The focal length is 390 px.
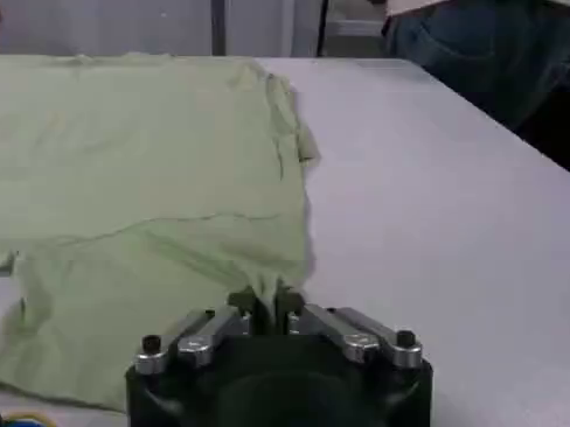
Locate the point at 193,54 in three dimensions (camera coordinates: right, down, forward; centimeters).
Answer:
(-43.3, -74.9, 180.5)

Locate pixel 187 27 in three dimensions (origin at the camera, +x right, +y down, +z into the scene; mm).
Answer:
(-441, -839, 1726)

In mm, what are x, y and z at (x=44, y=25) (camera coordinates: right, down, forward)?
(-1053, -827, 1625)

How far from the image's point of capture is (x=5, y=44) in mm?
1650

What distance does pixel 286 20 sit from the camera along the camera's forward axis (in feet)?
5.769

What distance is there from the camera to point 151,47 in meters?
1.753

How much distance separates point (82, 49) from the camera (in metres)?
1.713

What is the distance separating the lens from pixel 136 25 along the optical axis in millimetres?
1686

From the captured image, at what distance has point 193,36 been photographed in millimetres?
1755

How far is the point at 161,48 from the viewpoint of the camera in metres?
1.764

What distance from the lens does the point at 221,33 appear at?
1.748 meters

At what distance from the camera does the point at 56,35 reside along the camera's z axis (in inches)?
65.30
